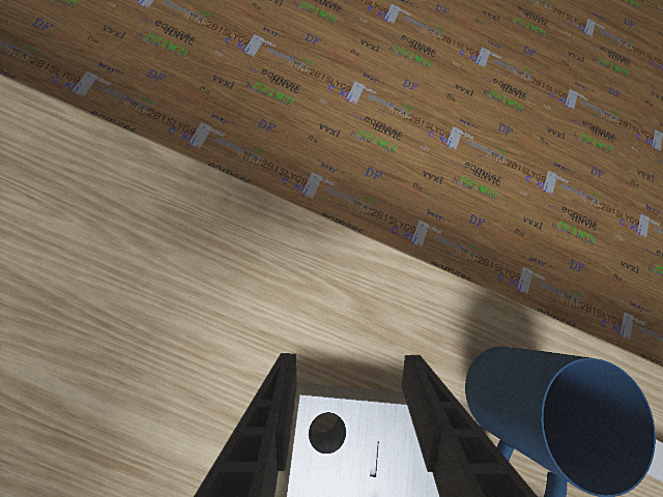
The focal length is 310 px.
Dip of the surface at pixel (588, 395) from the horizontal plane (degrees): 89
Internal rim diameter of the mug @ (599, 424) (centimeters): 7
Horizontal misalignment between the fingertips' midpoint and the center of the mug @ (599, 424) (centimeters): 16
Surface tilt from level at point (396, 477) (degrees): 0
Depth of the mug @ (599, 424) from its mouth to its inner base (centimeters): 8
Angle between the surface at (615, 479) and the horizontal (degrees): 90
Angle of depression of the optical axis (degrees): 76
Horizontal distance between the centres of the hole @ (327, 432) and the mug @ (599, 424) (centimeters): 15
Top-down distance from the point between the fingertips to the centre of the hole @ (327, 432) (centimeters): 5
